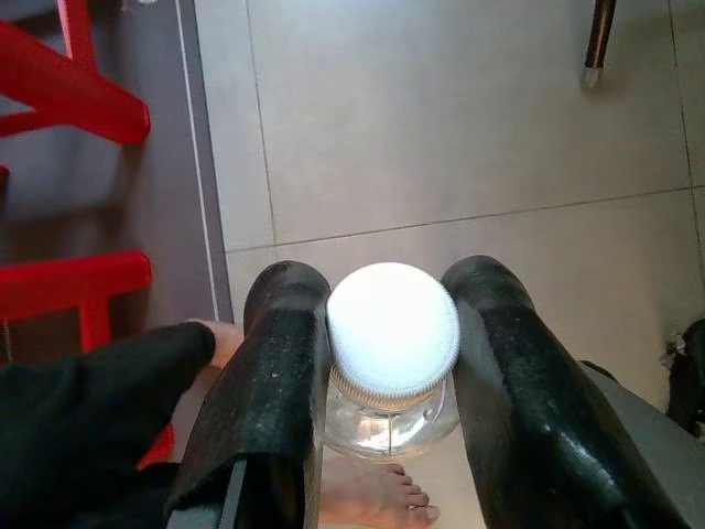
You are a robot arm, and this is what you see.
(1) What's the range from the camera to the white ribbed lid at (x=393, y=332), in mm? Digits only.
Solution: 83
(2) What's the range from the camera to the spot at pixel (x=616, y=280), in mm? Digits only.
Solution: 629
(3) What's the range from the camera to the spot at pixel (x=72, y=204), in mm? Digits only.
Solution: 807
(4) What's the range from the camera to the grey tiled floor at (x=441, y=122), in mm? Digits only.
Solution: 674
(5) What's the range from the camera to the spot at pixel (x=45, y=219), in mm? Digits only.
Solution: 823
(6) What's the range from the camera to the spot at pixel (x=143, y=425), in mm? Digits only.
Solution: 356
